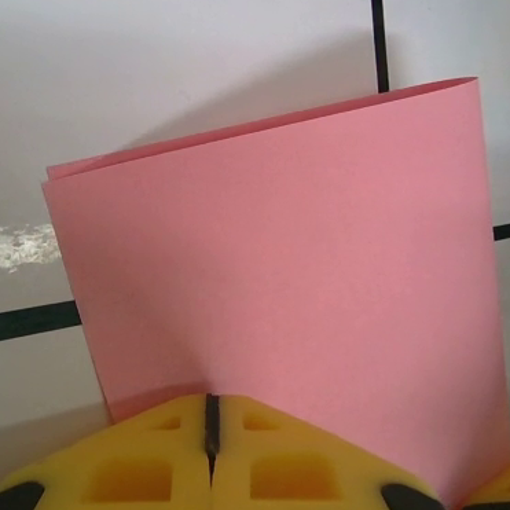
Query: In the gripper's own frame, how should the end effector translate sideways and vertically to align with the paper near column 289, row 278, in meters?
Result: Right 0.013 m, then up 0.022 m
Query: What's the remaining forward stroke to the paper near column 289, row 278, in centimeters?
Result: 1.2 cm
